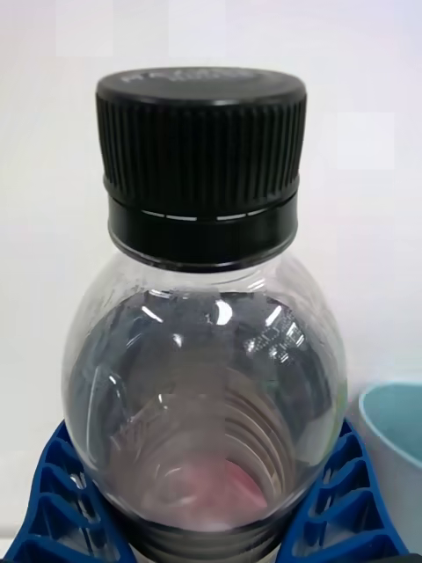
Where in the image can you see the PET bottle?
(207, 353)

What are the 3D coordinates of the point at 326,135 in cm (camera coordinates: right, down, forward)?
(11.4, -14.4, 33.6)

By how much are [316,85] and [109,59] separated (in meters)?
0.190

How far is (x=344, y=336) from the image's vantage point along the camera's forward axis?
387 millimetres

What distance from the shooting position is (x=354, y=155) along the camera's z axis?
0.343 metres

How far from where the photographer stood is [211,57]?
0.308 meters

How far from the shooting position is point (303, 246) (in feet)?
1.192

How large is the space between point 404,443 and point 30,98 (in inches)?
21.09

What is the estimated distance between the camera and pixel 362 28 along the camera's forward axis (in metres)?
0.310

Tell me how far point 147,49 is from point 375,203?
0.868 ft

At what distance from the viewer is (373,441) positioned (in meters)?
0.314

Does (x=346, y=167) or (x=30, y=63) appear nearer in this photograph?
(x=30, y=63)

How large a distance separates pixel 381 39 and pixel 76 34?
0.899 ft

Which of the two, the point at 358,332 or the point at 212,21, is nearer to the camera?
the point at 212,21

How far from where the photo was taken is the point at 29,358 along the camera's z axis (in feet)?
1.219

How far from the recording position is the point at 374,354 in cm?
39.3

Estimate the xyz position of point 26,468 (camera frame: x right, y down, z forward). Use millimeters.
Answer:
(-215, 218, 403)
